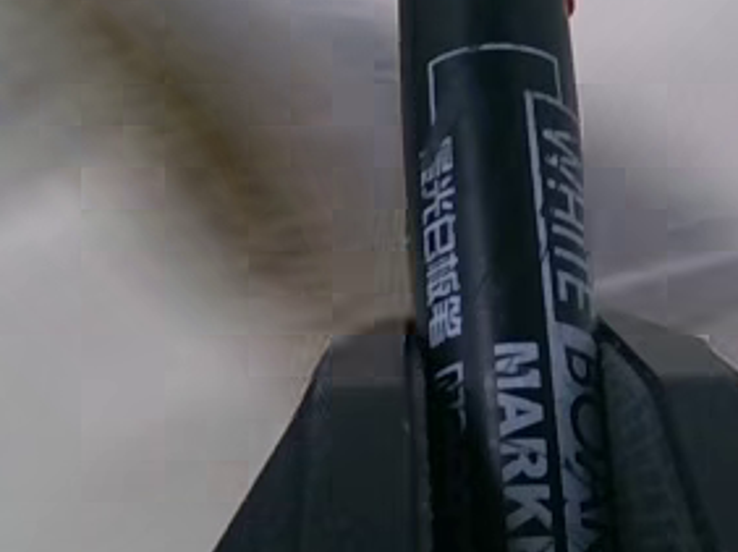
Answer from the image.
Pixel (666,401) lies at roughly 2.9 inches from the camera.
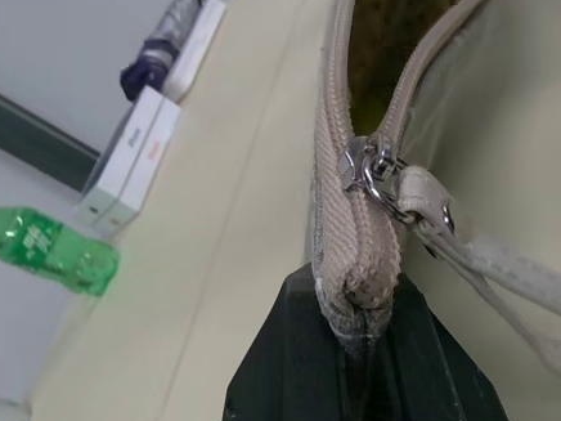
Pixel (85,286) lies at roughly 19.9 inches from the camera.
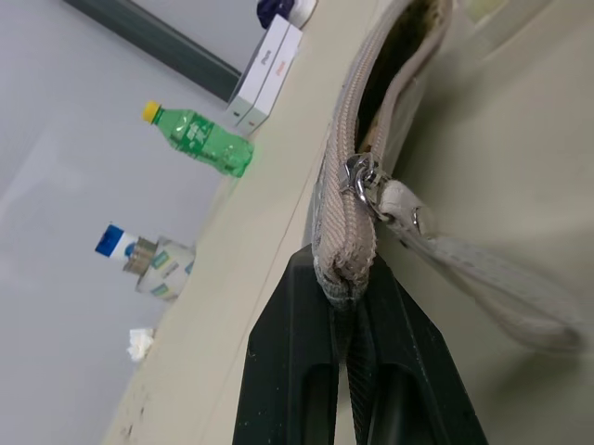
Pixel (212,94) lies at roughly 36.6 inches from the camera.
